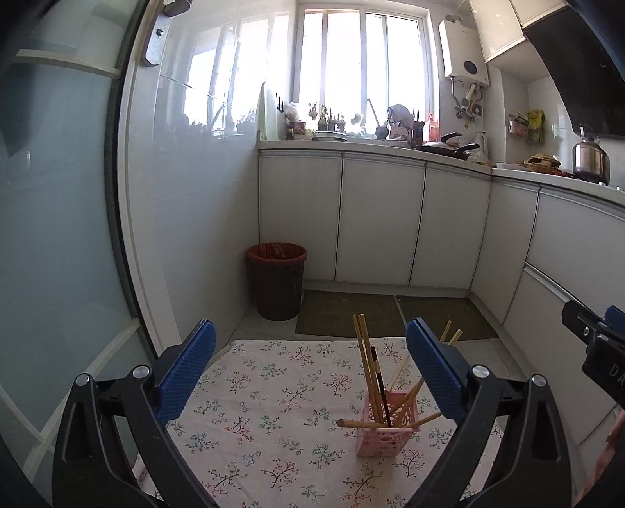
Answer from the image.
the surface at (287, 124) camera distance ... 146.3 centimetres
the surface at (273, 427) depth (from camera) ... 33.0 centimetres
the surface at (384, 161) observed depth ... 101.9 centimetres
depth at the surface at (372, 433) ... 24.8 centimetres
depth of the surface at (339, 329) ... 100.7 centimetres
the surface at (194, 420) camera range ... 31.5 centimetres
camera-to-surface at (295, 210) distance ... 114.7 centimetres
